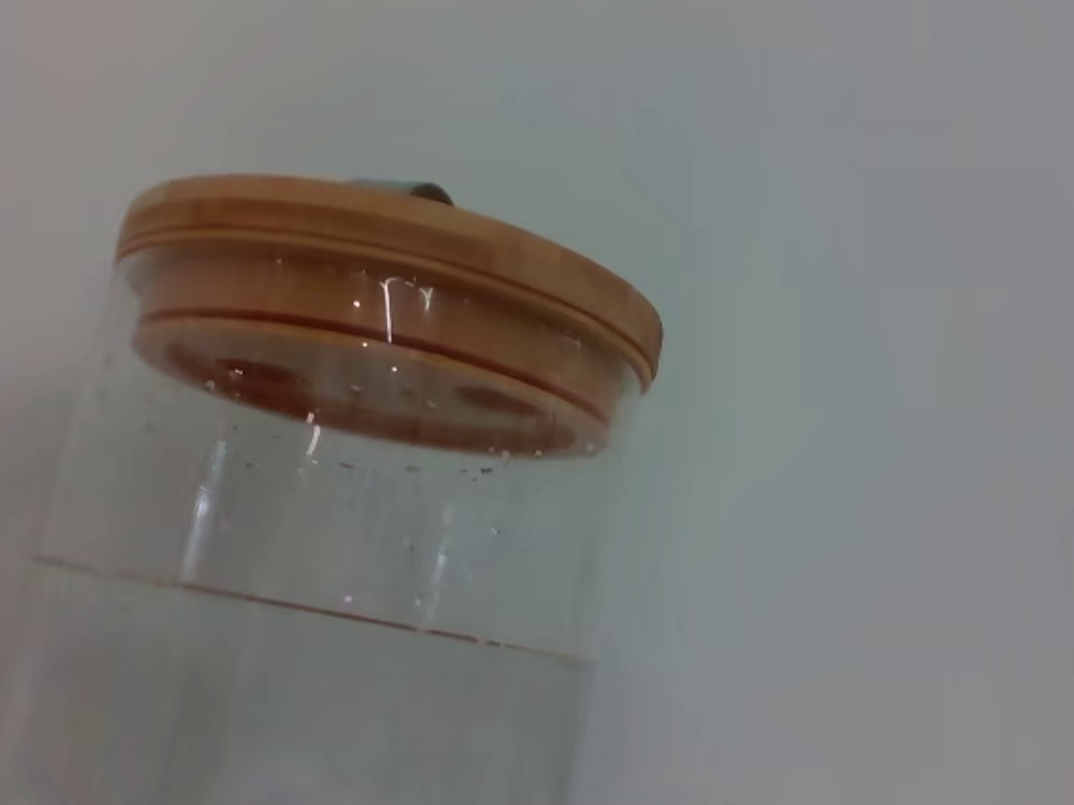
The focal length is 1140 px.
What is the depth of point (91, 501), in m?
0.358
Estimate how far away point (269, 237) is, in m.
0.252
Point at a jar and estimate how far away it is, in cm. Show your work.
Location: (369, 476)
Opposite edges: (60, 477), (589, 585)
Size in pixels = sqrt((589 - 60)^2 + (585 - 477)^2) = 540 px
True size ≈ 18.2 cm
Distance from the camera = focal length * true size / size in pixels = 1140 * 18.2 / 540 = 38.4 cm
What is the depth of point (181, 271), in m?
0.267
